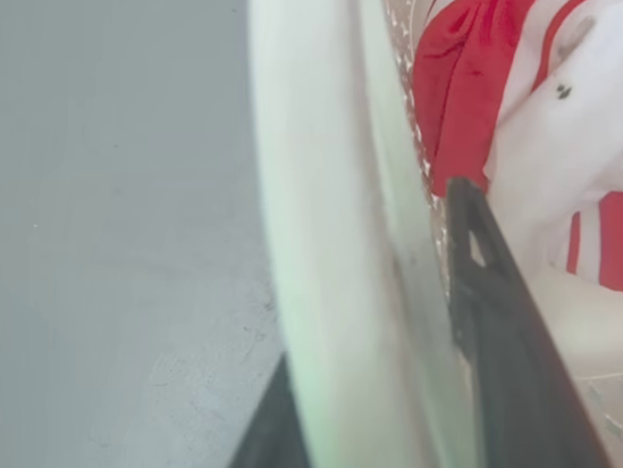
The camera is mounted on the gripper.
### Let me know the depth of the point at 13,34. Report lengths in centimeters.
about 46.7 cm

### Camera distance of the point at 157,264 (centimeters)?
about 45.7 cm

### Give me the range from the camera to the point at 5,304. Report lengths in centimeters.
about 47.9 cm

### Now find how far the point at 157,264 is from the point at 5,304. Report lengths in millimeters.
about 118 mm

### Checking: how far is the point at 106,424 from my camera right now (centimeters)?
about 47.1 cm

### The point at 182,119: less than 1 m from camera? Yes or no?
yes

